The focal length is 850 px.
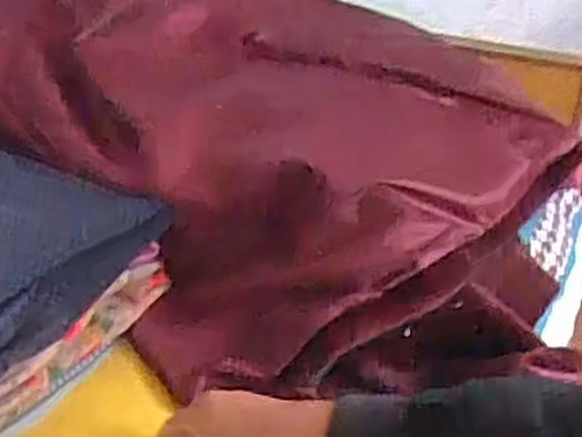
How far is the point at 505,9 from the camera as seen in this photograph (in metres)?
1.881

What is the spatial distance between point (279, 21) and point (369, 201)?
0.243 meters

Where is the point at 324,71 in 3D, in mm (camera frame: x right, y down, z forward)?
(31, -138, 826)

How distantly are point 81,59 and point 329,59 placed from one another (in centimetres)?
23.6

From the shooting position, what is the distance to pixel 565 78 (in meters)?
0.943

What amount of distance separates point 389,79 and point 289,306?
258mm

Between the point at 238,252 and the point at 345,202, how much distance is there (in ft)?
0.318

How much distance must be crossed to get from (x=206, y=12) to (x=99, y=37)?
0.342 feet

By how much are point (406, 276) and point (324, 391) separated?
0.112 metres

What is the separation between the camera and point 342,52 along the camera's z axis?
2.744 ft

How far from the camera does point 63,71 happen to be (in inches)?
32.40

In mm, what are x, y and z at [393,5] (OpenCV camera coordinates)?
(234, -487, 2014)

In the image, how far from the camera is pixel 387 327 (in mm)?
662

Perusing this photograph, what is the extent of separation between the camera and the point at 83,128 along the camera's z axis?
83.1 cm

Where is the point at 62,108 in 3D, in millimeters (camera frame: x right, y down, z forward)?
(-221, -105, 828)

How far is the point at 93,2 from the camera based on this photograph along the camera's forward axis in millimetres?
798

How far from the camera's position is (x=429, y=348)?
26.59 inches

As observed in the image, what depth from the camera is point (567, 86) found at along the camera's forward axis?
946 mm
